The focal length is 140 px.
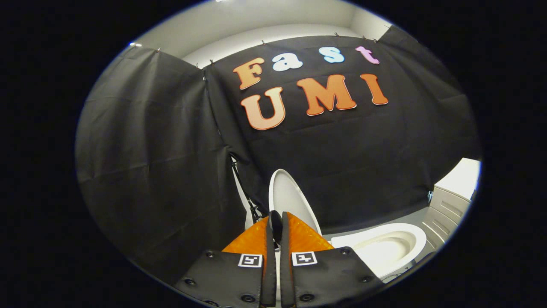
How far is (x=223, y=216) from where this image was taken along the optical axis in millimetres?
833

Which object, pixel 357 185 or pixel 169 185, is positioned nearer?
pixel 169 185

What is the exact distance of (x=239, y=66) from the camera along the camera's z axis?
86.2cm

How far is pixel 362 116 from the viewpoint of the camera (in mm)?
788

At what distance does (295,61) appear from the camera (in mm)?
783

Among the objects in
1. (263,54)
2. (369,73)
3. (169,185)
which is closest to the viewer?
(169,185)

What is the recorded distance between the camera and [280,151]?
95.5 centimetres

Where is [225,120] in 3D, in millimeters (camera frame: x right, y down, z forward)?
(-401, -337, 976)

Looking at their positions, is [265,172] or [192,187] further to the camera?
[265,172]

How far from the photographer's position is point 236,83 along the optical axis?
0.90m

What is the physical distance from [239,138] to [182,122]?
1.468 ft

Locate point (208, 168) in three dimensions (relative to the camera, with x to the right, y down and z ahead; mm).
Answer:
(-460, 69, 841)

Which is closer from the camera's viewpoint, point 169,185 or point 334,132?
point 169,185

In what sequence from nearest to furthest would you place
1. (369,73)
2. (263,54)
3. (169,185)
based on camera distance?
(169,185) → (369,73) → (263,54)

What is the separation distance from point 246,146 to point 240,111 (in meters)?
0.31

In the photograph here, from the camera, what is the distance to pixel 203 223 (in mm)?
678

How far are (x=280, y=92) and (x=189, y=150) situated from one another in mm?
734

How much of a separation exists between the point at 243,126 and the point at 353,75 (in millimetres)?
943

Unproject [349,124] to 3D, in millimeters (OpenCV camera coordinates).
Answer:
(470, -268, 817)

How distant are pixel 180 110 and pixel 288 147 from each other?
790 millimetres

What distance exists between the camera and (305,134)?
88.8cm

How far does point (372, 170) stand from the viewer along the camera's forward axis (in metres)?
0.85

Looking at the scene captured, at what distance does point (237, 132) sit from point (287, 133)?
15.01 inches
